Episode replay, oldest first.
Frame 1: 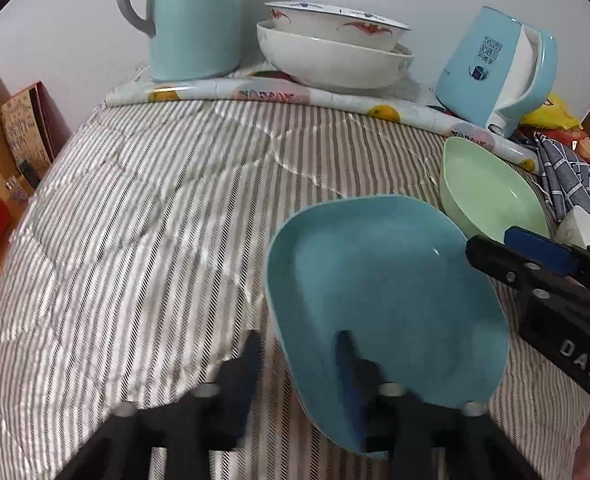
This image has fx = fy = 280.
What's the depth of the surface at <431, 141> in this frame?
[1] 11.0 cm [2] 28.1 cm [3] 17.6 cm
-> 2
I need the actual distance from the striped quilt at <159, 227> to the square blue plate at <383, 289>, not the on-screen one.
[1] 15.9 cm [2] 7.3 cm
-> 1
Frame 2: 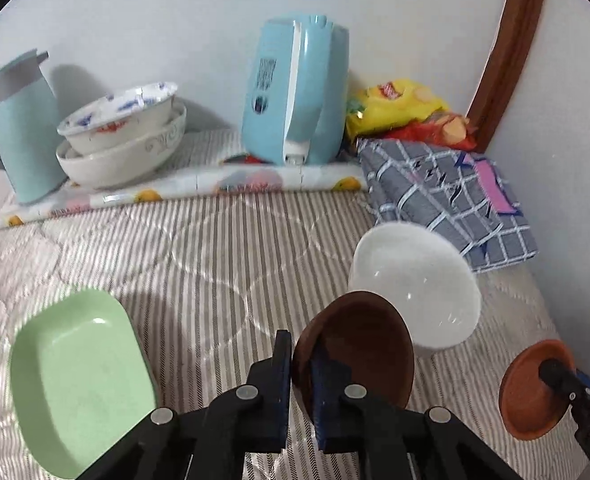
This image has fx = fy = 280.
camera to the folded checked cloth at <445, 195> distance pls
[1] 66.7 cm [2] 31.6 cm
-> 2
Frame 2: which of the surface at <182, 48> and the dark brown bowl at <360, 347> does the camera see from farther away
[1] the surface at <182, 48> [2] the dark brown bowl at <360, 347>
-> 1
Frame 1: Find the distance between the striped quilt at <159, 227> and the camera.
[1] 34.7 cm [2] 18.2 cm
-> 2
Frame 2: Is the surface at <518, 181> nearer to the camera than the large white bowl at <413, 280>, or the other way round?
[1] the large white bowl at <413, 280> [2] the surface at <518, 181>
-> 1
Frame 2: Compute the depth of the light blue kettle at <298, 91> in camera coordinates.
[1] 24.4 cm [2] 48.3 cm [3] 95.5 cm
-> 1
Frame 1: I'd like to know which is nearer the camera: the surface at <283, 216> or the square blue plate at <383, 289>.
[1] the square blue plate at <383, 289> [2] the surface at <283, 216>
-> 1
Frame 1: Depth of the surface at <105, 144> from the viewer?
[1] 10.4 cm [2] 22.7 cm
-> 2
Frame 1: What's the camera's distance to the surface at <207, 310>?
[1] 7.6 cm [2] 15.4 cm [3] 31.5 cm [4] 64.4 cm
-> 2
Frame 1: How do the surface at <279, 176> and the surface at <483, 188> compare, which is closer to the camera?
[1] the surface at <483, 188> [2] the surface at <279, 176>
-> 2
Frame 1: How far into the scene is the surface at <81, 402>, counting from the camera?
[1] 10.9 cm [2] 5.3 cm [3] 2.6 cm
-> 1
